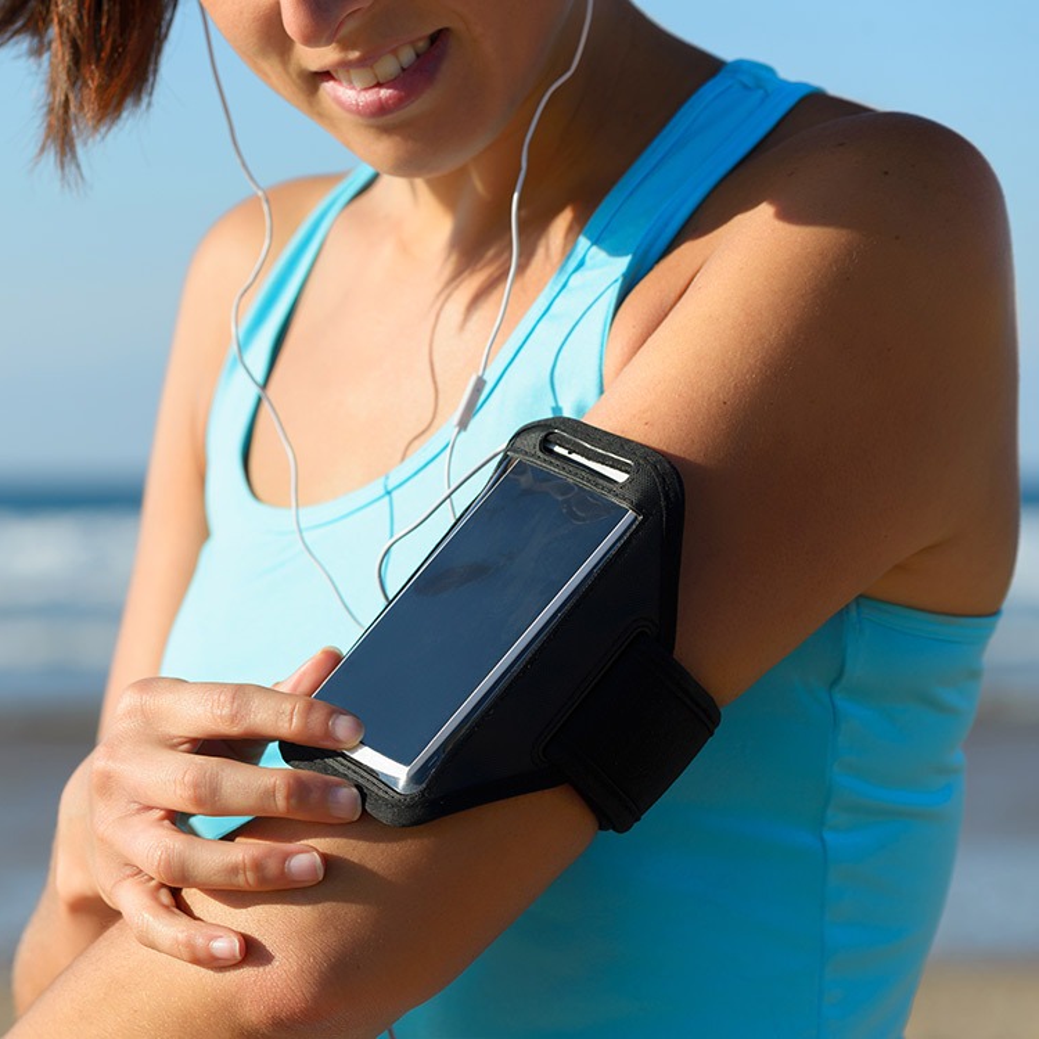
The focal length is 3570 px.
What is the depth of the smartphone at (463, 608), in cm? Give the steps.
Edge pixels: (571, 481), (334, 770)
True size parallel to the image plane ~ 13.0 cm
Apparent size = sqrt((571 - 334)**2 + (770 - 481)**2) = 374 px
Distance = focal length * true size / apparent size = 3570 * 13.0 / 374 = 124.1 cm
